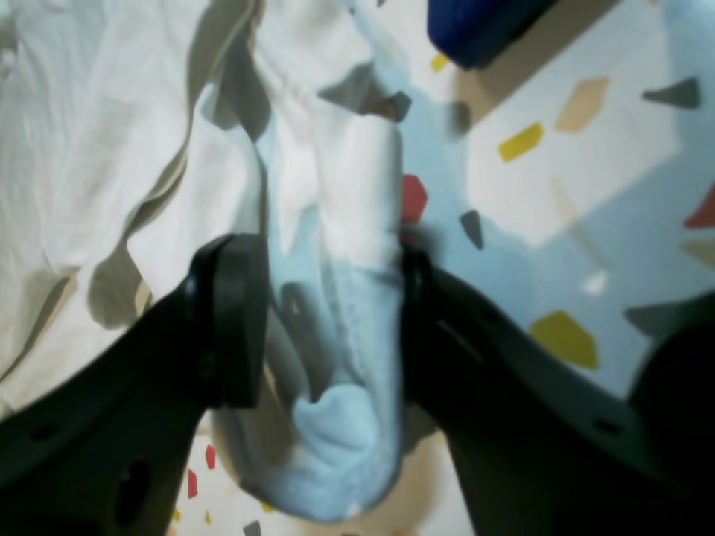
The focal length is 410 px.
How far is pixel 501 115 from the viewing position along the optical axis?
101 mm

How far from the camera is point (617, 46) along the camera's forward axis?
0.087m

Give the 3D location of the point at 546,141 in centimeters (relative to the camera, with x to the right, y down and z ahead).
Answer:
(4.1, -2.8, 9.5)

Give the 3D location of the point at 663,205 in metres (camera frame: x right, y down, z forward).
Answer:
(0.058, -0.012, 0.083)

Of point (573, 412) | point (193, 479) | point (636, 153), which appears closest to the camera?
point (573, 412)

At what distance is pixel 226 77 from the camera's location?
0.139 metres

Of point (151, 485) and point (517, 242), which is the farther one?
point (517, 242)

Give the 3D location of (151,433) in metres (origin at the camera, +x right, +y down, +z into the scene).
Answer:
(-0.035, 0.028, 0.066)

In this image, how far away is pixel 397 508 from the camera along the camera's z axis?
0.121 meters

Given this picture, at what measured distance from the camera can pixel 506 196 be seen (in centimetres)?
10.1

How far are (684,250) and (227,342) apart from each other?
0.088 meters

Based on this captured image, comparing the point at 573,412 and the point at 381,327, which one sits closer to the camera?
the point at 573,412

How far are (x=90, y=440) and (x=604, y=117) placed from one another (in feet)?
0.355

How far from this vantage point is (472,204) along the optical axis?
4.16 inches

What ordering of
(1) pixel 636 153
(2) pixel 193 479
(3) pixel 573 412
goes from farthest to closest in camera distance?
(2) pixel 193 479
(1) pixel 636 153
(3) pixel 573 412

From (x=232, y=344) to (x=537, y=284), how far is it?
0.069m

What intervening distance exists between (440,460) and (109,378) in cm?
8.6

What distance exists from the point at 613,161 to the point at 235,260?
3.12 inches

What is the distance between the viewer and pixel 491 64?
0.336 ft

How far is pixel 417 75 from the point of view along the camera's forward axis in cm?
11.4

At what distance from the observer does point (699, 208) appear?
0.080 metres

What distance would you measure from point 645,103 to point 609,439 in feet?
0.215
